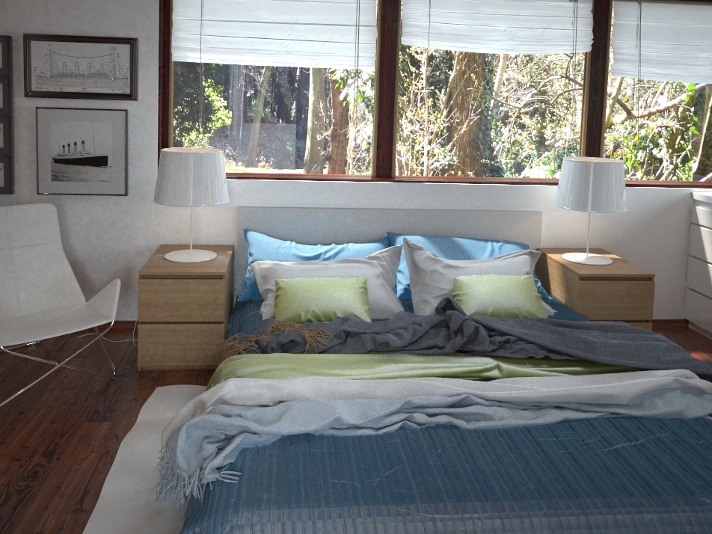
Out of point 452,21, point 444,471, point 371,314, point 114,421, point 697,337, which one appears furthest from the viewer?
point 697,337

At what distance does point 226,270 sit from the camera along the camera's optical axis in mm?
3439

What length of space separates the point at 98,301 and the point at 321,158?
1.52 meters

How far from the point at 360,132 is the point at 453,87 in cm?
66

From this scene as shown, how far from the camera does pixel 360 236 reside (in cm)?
398

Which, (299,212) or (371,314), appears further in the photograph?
(299,212)

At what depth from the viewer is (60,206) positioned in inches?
149

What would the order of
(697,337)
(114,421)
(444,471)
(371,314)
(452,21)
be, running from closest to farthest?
(444,471) → (114,421) → (371,314) → (452,21) → (697,337)

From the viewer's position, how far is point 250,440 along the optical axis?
215cm

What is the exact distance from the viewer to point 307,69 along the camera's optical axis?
3.86 meters

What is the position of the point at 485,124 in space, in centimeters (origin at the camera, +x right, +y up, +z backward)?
(83, 90, -407)

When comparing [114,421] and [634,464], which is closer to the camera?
[634,464]

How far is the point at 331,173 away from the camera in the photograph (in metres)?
4.04

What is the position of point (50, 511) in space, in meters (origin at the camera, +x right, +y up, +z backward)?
(-1.02, -0.80, -2.35)

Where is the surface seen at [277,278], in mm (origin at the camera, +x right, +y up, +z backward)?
(-406, -55, -3445)

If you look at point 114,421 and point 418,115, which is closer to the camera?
point 114,421

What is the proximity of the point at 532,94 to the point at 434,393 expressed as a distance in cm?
238

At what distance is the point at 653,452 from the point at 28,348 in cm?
308

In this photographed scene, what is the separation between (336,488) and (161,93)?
2.61 m

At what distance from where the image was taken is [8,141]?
142 inches

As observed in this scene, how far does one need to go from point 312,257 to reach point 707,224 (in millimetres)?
2446

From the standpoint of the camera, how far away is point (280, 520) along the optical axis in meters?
1.86

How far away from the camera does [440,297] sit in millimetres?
3431
